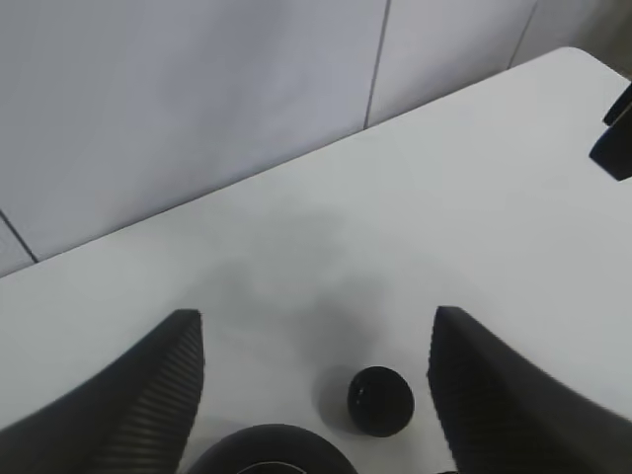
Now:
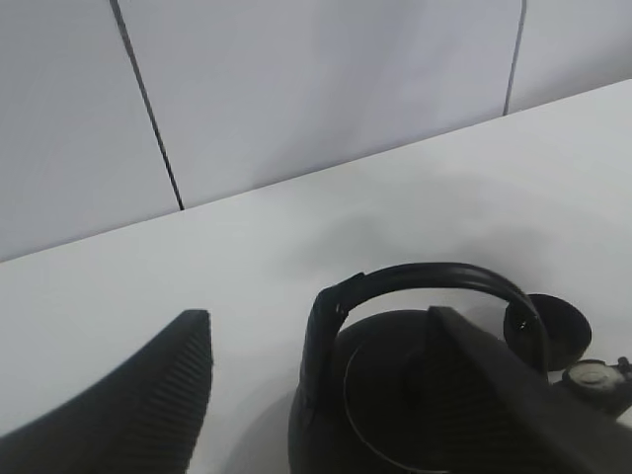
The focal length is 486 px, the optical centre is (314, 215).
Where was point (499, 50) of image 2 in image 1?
[357, 72]
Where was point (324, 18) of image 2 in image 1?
[176, 75]
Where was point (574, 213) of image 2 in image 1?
[412, 254]
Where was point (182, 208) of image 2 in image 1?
[35, 261]
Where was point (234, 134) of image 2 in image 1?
[85, 188]
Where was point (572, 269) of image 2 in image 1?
[405, 318]
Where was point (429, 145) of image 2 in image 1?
[292, 166]
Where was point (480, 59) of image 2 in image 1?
[340, 82]
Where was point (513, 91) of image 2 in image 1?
[372, 101]
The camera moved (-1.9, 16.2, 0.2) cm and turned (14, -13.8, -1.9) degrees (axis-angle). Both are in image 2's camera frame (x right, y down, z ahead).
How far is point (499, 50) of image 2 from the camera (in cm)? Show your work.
Same point in image 1: (357, 72)
Lens distortion: small
Without the rotation = (357, 72) rotated by (-14, 13.8, 1.9) degrees = (479, 195)
Parallax in y = 195 - 50 = 145 px
Pixels from centre = 195 - 215 = -20 px
Depth = (focal length * move down - pixels from centre * move ahead) / parallax = (486 * 16.2 - (-20) * 0.2) / 145 = (7873.2 - (-4)) / 145 = 7877.2 / 145 = 54.3 cm
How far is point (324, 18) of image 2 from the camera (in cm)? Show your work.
Same point in image 1: (176, 75)
Lens distortion: small
Without the rotation = (176, 75) rotated by (-14, 13.8, 1.9) degrees = (302, 198)
Parallax in y = 198 - 18 = 180 px
Pixels from centre = 198 - 215 = -17 px
Depth = (focal length * move down - pixels from centre * move ahead) / parallax = (486 * 16.2 - (-17) * 0.2) / 180 = (7873.2 - (-3.4)) / 180 = 7876.6 / 180 = 43.8 cm
